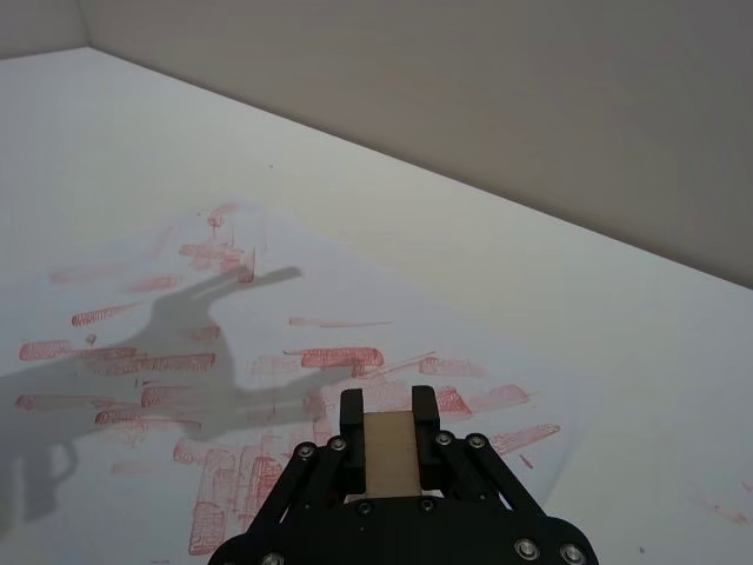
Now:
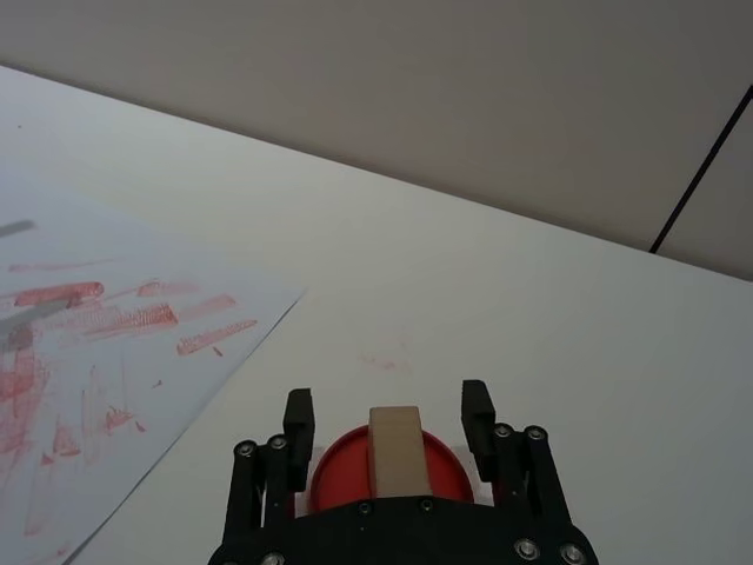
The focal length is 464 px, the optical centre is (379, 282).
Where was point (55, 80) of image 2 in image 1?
[289, 119]
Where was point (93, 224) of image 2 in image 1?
[357, 278]
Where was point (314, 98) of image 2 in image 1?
[571, 158]
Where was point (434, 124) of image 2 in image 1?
[724, 200]
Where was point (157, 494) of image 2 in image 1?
out of view
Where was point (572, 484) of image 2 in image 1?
out of view
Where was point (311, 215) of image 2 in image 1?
[580, 294]
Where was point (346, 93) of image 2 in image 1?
[614, 157]
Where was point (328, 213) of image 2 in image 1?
[599, 293]
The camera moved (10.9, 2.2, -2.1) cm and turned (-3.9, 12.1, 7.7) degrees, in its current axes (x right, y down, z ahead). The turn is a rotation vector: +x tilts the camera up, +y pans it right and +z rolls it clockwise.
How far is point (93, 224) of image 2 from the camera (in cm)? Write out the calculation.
Same point in image 1: (357, 278)
Lens distortion: small
Without the rotation = (357, 278) rotated by (3.9, -12.1, -7.7) degrees = (254, 256)
Parallax in x = 254 - 93 = 161 px
Pixels from centre = 254 - 379 = -125 px
Depth = (focal length × move right - pixels from centre × move ahead) / parallax = (464 × 10.9 - (-125) × (-2.1)) / 161 = (5057.6 - 262.5) / 161 = 4795.1 / 161 = 29.8 cm
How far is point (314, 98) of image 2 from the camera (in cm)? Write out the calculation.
Same point in image 1: (571, 158)
Lens distortion: small
Without the rotation = (571, 158) rotated by (3.9, -12.1, -7.7) degrees = (448, 114)
Parallax in x = 448 - 314 = 134 px
Pixels from centre = 448 - 379 = 69 px
Depth = (focal length × move right - pixels from centre × move ahead) / parallax = (464 × 10.9 - 69 × (-2.1)) / 134 = (5057.6 - (-144.9)) / 134 = 5202.5 / 134 = 38.8 cm
